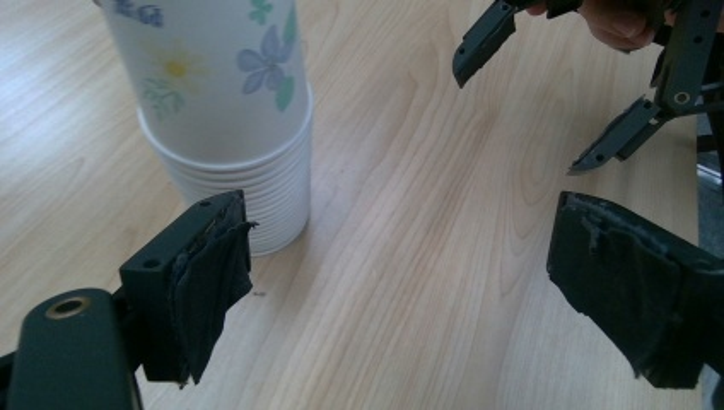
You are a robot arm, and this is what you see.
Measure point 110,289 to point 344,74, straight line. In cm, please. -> approx 22.9 cm
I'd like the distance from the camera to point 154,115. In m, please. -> I'd say 0.131 m.
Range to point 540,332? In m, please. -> Around 0.227 m.
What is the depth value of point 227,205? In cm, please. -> Close to 8.9 cm.
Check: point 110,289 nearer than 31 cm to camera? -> Yes.
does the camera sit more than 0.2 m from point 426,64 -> Yes.
